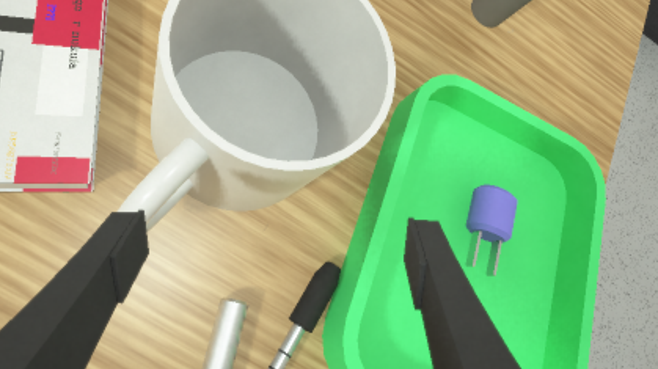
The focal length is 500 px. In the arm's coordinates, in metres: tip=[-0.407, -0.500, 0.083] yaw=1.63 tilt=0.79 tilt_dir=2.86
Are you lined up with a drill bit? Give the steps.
Drill bit: at (219, 358)
Where the gripper would land if lowered vertically: (216, 261)
Gap right in the image ≈ 0.003 m
Gap up in the image ≈ -0.038 m
Image right, in the arm's axes = (cos(yaw), sin(yaw)) = (cos(1.63), sin(1.63)) = (-0.059, 0.998)
Image up, in the arm's axes = (-sin(yaw), cos(yaw)) = (-0.998, -0.059)
Move = gap right × image right + gap up × image up = 0.003 × (-0.059, 0.998) + (-0.038) × (-0.998, -0.059) = (0.038, 0.005) m
Goal = tip + move = (-0.407, -0.500) + (0.038, 0.005) = (-0.369, -0.495) m
Length of the move = √(0.038² + 0.005²) = 0.038 m
Lined up (within 0.02 m)? 0.038 ≥ 0.02, so no
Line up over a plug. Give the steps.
Plug: at (302, 321)
Where the gripper would land if lowered vertically: (216, 261)
Gap right in the image ≈ 0.038 m
Gap up in the image ≈ -0.024 m
Image right, in the arm's axes = (cos(yaw), sin(yaw)) = (cos(1.63), sin(1.63)) = (-0.059, 0.998)
Image up, in the arm's axes = (-sin(yaw), cos(yaw)) = (-0.998, -0.059)
Move = gap right × image right + gap up × image up = 0.038 × (-0.059, 0.998) + (-0.024) × (-0.998, -0.059) = (0.022, 0.039) m
Goal = tip + move = (-0.407, -0.500) + (0.022, 0.039) = (-0.385, -0.461) m
Length of the move = √(0.022² + 0.039²) = 0.045 m
Lined up to begin with (within 0.02 m)? 0.045 ≥ 0.02, so no
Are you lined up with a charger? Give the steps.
Charger: at (490, 222)
Where the gripper would land if lowered vertically: (216, 261)
Gap right in the image ≈ 0.133 m
Gap up in the image ≈ 0.024 m
Image right, in the arm's axes = (cos(yaw), sin(yaw)) = (cos(1.63), sin(1.63)) = (-0.059, 0.998)
Image up, in the arm's axes = (-sin(yaw), cos(yaw)) = (-0.998, -0.059)
Move = gap right × image right + gap up × image up = 0.133 × (-0.059, 0.998) + 0.024 × (-0.998, -0.059) = (-0.032, 0.131) m
Goal = tip + move = (-0.407, -0.500) + (-0.032, 0.131) = (-0.439, -0.369) m
Length of the move = √((-0.032)² + 0.131²) = 0.135 m
Lined up (within 0.02 m)? 0.135 ≥ 0.02, so no
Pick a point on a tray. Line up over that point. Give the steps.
Tray: at (531, 264)
Where the gripper would land if lowered vertically: (216, 261)
Gap right in the image ≈ 0.172 m
Gap up in the image ≈ 0.006 m
Image right, in the arm's axes = (cos(yaw), sin(yaw)) = (cos(1.63), sin(1.63)) = (-0.059, 0.998)
Image up, in the arm's axes = (-sin(yaw), cos(yaw)) = (-0.998, -0.059)
Move = gap right × image right + gap up × image up = 0.172 × (-0.059, 0.998) + 0.006 × (-0.998, -0.059) = (-0.016, 0.171) m
Goal = tip + move = (-0.407, -0.500) + (-0.016, 0.171) = (-0.423, -0.329) m
Length of the move = √((-0.016)² + 0.171²) = 0.172 m
Lined up to begin with (within 0.02 m)? 0.172 ≥ 0.02, so no
